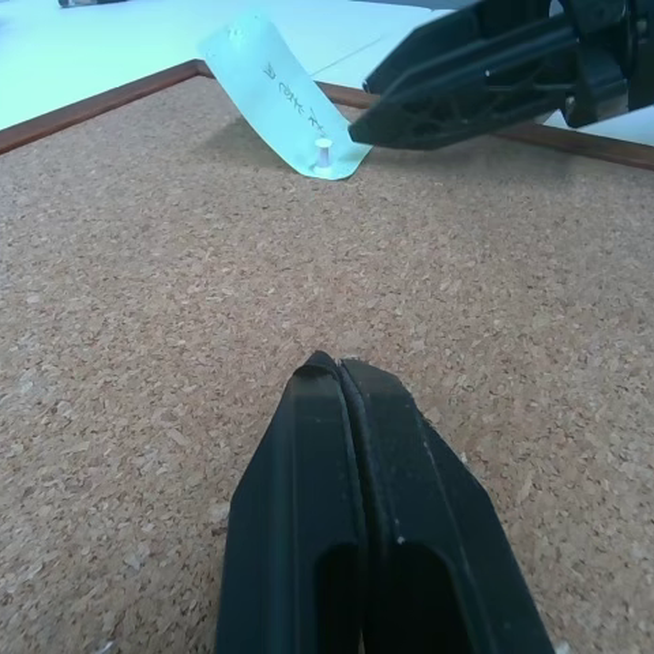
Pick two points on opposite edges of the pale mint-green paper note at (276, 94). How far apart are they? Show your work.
True span ≈ 7.0 cm
Endpoints: (224, 28), (343, 177)
Span in pixels = √((343 − 224)² + (177 − 28)²) = 191 px
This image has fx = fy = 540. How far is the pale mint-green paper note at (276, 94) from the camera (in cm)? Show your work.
Distance from the camera = focal length × true span ÷ span in pixels = 540 × 7.0 ÷ 191 = 19.8 cm
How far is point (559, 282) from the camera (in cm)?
14.9
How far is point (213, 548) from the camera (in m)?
0.093
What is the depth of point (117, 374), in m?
0.124
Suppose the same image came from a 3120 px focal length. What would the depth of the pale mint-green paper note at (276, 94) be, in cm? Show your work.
Distance from the camera = focal length × true span ÷ span in pixels = 3120 × 7.0 ÷ 191 = 114.3 cm
